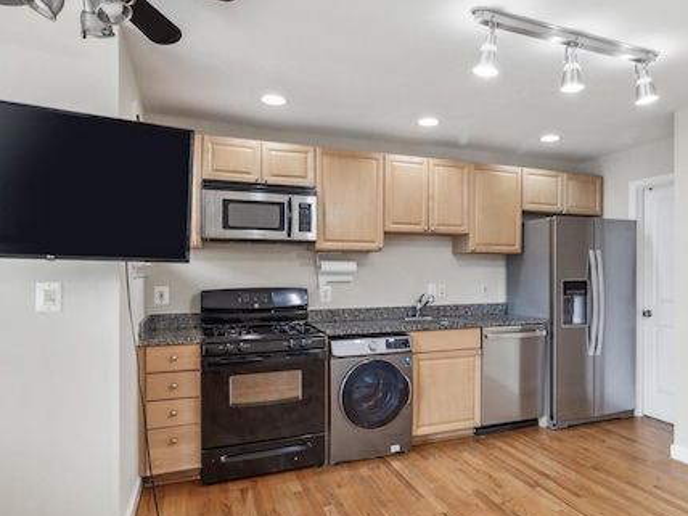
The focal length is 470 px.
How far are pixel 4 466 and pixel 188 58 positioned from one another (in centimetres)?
214

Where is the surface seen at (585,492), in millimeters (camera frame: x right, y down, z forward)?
(1450, 1410, 2580)

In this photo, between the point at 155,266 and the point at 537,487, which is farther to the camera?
the point at 155,266

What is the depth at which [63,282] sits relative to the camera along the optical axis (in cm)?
225

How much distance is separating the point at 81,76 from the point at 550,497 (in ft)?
10.5

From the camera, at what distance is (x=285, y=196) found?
11.8ft

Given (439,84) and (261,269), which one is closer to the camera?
(439,84)

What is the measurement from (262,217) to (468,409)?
7.10ft

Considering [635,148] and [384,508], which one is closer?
[384,508]

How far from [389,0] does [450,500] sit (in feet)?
8.52

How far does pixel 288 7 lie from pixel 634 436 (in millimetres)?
3829

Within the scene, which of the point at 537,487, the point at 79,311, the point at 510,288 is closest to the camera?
the point at 79,311

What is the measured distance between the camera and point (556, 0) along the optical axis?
6.44 ft

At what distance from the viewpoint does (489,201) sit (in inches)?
161

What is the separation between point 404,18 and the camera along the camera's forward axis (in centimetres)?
220

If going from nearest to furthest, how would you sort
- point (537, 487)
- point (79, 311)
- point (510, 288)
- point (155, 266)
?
point (79, 311), point (537, 487), point (155, 266), point (510, 288)

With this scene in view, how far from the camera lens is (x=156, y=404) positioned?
3021mm

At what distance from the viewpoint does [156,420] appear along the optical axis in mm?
3016

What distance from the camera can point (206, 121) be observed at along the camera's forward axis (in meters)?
3.84

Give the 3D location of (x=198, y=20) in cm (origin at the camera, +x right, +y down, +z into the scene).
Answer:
(-65, -109, 238)

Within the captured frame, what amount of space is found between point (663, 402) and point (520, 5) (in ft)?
11.8

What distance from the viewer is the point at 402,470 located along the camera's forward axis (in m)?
3.10

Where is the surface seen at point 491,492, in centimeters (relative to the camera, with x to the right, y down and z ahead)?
(89, 142, 267)
